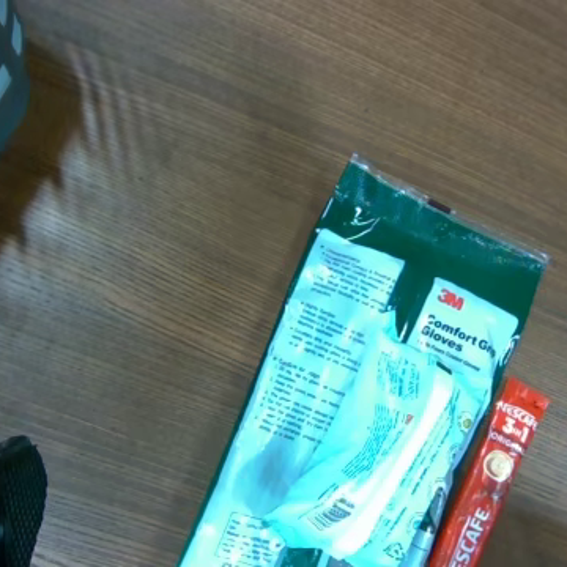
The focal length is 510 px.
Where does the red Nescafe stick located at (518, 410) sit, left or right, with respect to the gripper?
Right for the red Nescafe stick.

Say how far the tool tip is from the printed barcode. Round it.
The fingertips are 16 cm from the printed barcode.

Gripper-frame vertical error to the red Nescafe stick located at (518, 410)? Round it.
The gripper should go 13 cm down.

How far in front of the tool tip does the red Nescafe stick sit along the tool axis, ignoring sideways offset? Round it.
17 cm more.

